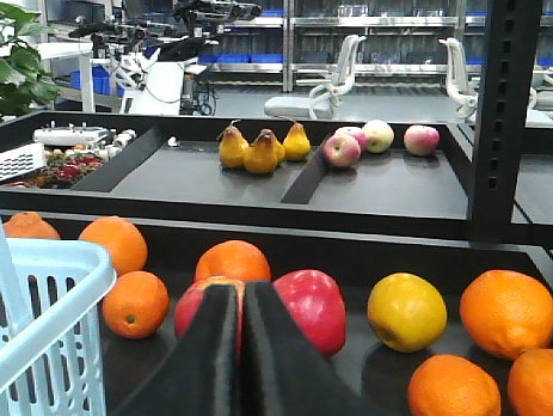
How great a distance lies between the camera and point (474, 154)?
78.6cm

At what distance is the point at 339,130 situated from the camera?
1.404m

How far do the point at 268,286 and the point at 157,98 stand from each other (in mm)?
3283

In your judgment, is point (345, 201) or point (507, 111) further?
point (345, 201)

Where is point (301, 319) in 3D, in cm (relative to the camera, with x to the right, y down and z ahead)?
(2.5, 11.0, 59.4)

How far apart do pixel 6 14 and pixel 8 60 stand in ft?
0.576

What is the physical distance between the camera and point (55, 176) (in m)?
1.205

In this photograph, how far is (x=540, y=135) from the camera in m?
1.443

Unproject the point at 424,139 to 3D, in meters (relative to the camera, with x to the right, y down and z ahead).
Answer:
(0.346, -0.162, 1.411)

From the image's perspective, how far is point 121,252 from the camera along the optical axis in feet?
2.478

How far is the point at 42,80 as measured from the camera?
8.101 feet

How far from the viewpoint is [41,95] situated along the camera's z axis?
7.951 ft

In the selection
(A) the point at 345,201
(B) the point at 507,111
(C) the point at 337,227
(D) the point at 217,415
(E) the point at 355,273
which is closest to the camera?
(D) the point at 217,415

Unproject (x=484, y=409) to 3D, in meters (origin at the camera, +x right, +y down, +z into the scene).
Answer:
(0.166, 0.161, 0.500)

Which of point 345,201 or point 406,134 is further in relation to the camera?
point 406,134

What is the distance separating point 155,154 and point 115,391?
943mm

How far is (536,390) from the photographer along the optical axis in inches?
20.51

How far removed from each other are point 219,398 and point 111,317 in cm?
60.6

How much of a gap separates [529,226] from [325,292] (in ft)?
1.272

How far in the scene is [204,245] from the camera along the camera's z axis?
0.827 meters

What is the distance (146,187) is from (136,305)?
1.965 ft

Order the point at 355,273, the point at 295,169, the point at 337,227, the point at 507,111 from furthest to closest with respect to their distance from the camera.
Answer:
the point at 295,169 → the point at 337,227 → the point at 355,273 → the point at 507,111
